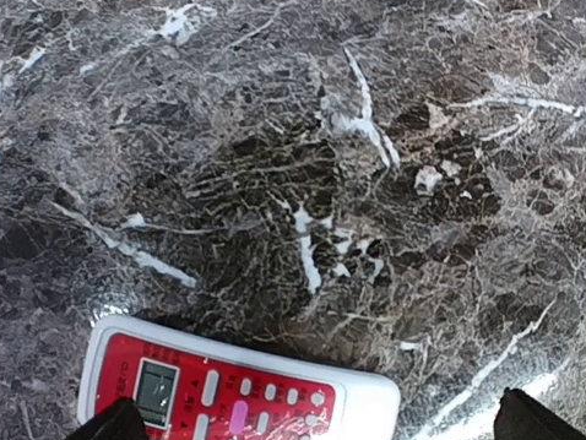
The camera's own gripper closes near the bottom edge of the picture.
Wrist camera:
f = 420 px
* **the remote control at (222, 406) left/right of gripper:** left
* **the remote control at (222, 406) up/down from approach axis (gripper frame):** 5 cm down
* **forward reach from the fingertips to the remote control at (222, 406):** 4 cm
